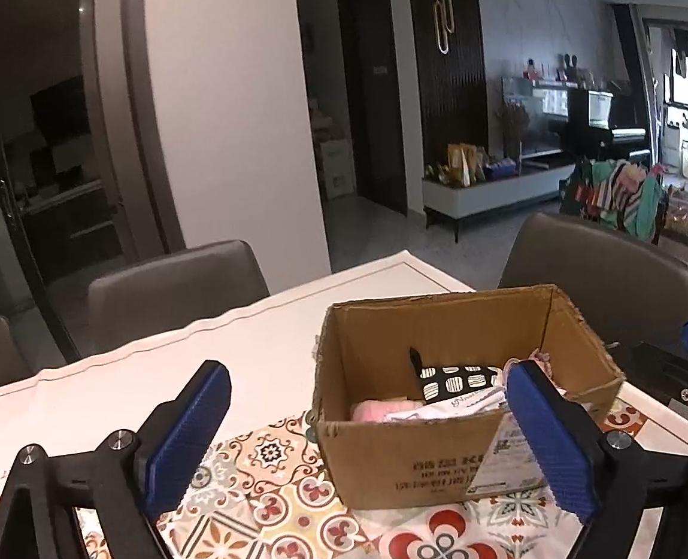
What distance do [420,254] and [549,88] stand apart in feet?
6.87

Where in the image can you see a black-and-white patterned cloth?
(458, 375)

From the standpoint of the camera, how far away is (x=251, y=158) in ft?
4.38

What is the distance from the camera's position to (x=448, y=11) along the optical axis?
205.6cm

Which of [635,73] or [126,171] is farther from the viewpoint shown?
[635,73]

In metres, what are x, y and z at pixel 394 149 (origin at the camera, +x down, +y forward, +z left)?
(-1.081, 2.910, -0.415)

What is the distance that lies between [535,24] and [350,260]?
109.06 inches

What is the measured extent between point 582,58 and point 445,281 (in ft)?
12.87

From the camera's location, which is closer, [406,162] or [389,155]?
[406,162]

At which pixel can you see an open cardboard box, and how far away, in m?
[403, 461], 0.249 m

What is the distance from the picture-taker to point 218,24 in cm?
105.7

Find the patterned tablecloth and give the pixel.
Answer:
[312, 543]

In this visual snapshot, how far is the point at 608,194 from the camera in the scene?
107.8cm

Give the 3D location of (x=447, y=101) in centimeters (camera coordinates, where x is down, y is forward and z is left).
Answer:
(-131.5, 241.9, -75.3)

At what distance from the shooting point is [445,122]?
249.2 centimetres

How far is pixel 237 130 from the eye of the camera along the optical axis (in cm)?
126.7

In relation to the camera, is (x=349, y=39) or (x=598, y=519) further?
(x=349, y=39)

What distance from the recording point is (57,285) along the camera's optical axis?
263.4 cm

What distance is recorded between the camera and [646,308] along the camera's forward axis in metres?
0.40

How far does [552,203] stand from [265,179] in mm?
2511
